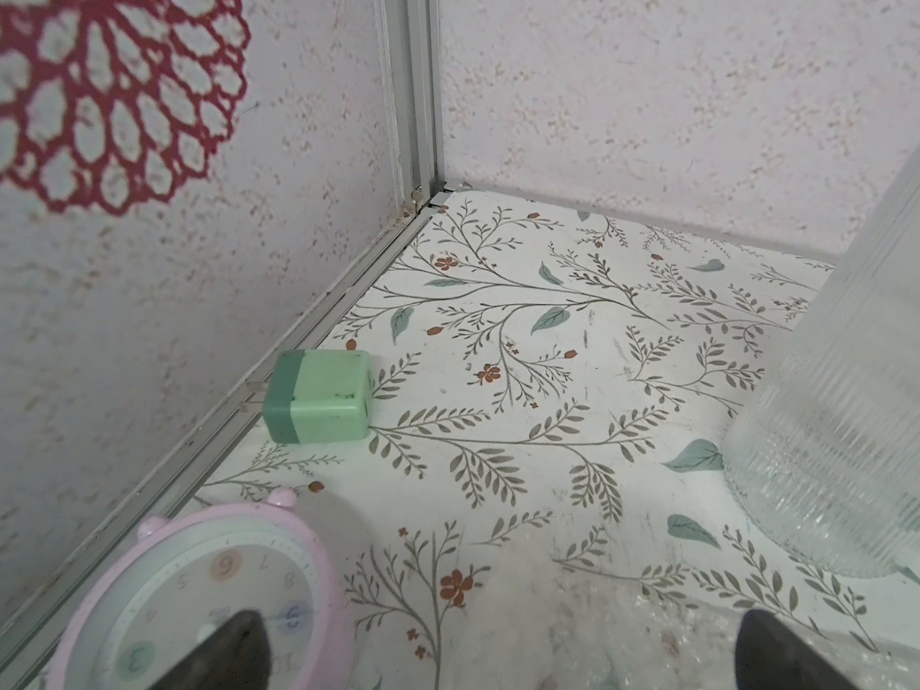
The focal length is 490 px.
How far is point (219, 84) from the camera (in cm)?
27.0
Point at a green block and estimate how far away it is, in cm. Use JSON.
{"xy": [320, 382], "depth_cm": 23.2}
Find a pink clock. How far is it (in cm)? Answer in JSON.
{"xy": [237, 556], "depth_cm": 17.9}
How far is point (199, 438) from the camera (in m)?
0.29
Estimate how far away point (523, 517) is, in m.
0.22
